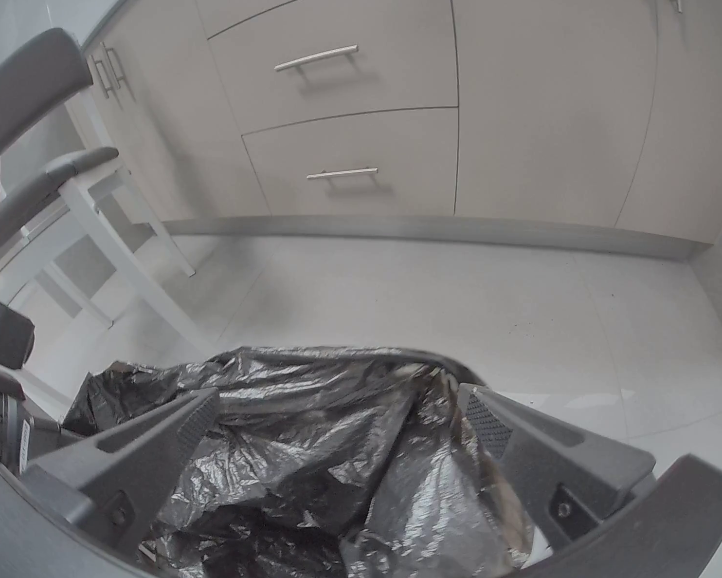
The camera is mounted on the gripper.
depth reading for pixel <122, 310>: 613mm
depth of pixel <195, 175>: 566mm
distance from camera to pixel <496, 379>: 388mm
pixel <238, 92> vs pixel <426, 83> depth delta: 56mm
depth to pixel <564, 248>: 551mm
lens-to-pixel <551, 185> distance: 398mm
est. distance pixel <496, 379> to pixel <426, 83>: 497mm
